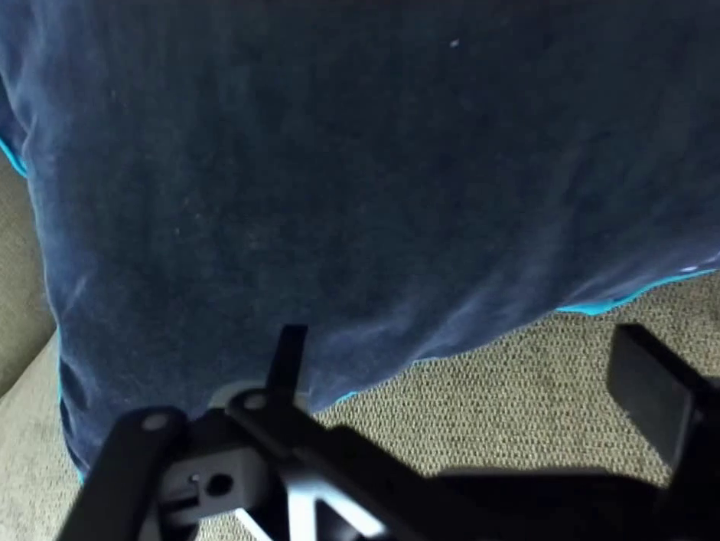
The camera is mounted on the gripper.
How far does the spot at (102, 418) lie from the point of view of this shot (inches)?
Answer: 7.3 in.
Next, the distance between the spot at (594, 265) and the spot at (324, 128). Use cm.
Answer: 9.3 cm.
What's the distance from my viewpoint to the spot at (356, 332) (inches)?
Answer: 6.9 in.
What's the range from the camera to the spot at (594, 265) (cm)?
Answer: 17.5 cm.
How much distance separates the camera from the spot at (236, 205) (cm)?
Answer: 16.5 cm.
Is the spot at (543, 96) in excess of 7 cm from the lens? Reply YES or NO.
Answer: YES.
